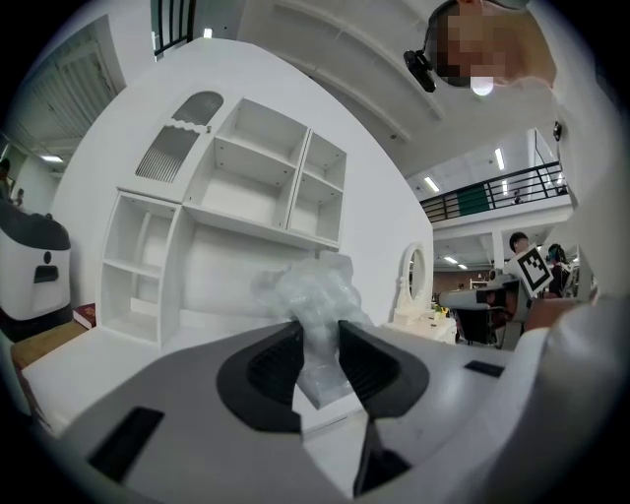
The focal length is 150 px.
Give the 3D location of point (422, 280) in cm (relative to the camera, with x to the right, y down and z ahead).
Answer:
(130.4, 36.6, 161.5)

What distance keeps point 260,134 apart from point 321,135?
383 mm

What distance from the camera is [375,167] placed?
135.2cm

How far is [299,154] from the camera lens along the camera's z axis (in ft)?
2.202

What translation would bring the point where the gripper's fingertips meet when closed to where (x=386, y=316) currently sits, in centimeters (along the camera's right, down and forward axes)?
(63.1, 56.5, 114.8)

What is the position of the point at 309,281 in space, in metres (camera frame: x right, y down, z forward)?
(-0.006, 0.022, 0.106)

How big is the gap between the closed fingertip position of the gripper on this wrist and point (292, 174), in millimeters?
713

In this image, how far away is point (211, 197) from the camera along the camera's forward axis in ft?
2.114

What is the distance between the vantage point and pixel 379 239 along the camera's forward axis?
1.255m

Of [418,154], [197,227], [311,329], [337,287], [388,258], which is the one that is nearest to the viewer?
[311,329]

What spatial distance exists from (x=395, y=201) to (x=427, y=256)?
101.2 cm

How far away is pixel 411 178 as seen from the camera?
4767 mm

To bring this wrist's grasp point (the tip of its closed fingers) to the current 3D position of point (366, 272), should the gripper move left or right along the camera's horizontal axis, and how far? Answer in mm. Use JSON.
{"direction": "right", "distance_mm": 376}

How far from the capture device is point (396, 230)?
1419 millimetres

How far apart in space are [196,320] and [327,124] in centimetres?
169.3

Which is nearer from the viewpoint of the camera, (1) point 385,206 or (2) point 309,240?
(2) point 309,240

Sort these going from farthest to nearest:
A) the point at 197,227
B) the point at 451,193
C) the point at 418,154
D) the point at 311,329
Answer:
the point at 418,154, the point at 451,193, the point at 197,227, the point at 311,329

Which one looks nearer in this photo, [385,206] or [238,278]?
[238,278]

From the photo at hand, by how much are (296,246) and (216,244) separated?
446mm

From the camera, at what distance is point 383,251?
1.275 meters

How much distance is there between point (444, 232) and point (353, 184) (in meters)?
3.893

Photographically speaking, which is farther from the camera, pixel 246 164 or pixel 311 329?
pixel 246 164

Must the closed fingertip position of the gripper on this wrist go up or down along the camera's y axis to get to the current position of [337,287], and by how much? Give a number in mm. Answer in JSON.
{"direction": "up", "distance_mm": 25}

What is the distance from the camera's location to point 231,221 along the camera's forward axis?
21.28 inches

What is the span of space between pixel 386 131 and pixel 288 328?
5968mm

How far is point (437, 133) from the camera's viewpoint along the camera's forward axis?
3.151 m

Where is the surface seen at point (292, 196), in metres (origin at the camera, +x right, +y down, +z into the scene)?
(-0.112, -0.242, 0.630)
